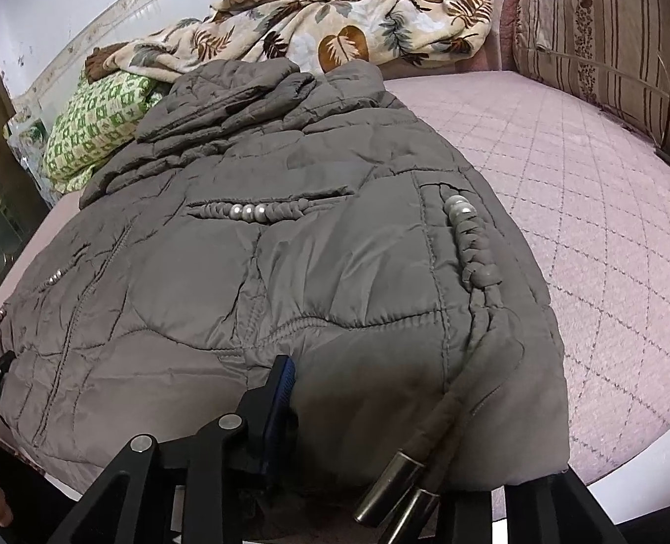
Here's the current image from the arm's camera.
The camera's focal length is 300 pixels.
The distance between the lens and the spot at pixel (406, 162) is 17.1 centimetres.
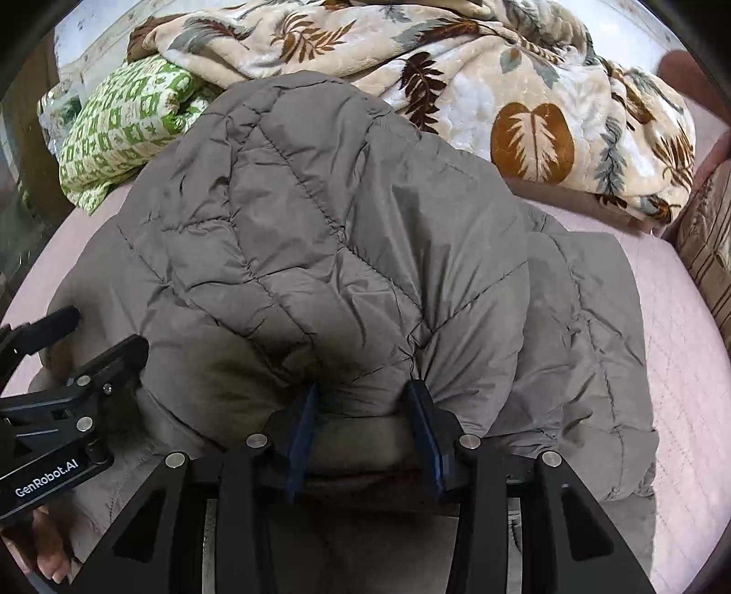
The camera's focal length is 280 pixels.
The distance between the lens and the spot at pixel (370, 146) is 12.7 centimetres.
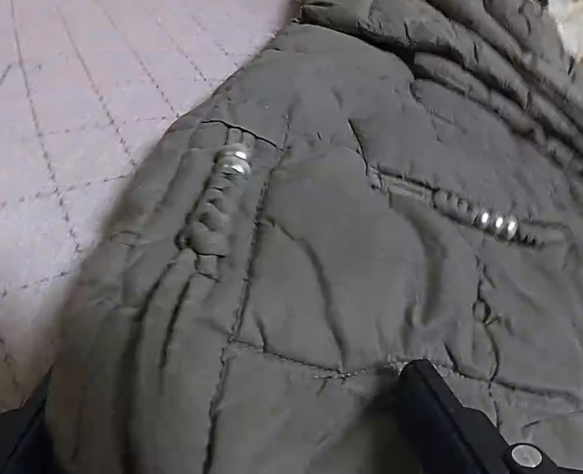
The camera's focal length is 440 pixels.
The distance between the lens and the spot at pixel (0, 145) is 14.7 centimetres.
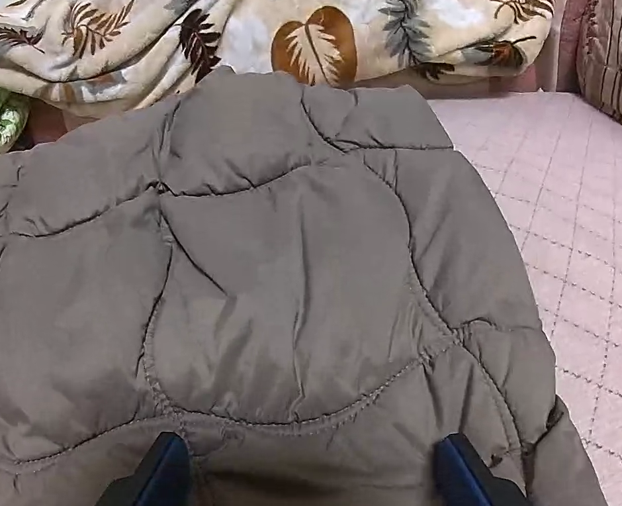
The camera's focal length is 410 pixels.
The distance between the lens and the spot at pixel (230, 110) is 18.2 centimetres.
